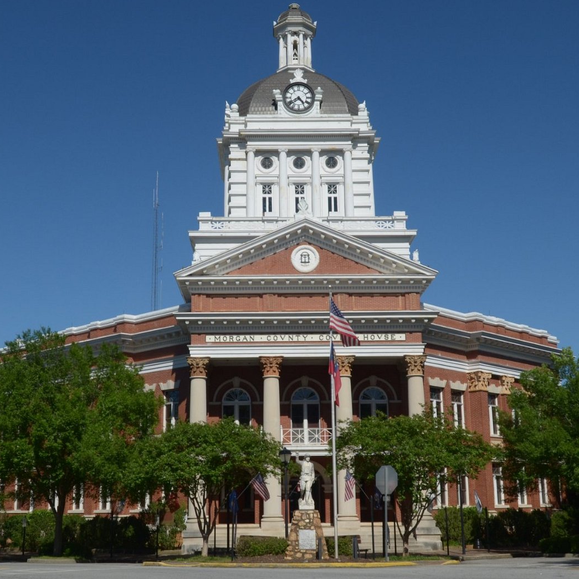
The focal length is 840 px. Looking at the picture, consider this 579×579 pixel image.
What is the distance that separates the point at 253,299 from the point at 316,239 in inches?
186

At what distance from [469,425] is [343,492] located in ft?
37.4

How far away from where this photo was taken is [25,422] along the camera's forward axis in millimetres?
37837

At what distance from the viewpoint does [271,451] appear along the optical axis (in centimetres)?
3626

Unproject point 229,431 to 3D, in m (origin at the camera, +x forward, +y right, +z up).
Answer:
(36.19, -2.60, -6.10)

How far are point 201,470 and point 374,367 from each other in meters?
14.9

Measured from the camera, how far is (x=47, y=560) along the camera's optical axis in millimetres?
36065

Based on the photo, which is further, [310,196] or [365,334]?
[310,196]

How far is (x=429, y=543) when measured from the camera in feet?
134

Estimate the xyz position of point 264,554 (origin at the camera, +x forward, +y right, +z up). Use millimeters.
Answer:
(32409, -983, -10229)

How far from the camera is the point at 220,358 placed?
1708 inches

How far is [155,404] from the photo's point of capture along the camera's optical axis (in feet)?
134

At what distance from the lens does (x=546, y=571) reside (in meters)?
23.4

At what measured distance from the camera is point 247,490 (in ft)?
147

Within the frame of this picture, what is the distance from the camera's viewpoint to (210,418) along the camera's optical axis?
148 feet

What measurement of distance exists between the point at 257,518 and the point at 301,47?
48.8 meters

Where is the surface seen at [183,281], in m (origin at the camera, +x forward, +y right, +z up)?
(44.03, -5.55, 0.43)

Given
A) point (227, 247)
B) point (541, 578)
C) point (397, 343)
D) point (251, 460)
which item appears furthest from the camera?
point (227, 247)

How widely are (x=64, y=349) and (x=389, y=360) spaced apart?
59.7ft

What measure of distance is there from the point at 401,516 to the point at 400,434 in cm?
847

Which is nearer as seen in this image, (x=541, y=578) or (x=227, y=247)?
(x=541, y=578)

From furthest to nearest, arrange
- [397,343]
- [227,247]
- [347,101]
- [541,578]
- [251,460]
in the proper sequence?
[347,101], [227,247], [397,343], [251,460], [541,578]

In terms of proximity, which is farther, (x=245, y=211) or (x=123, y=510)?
(x=245, y=211)
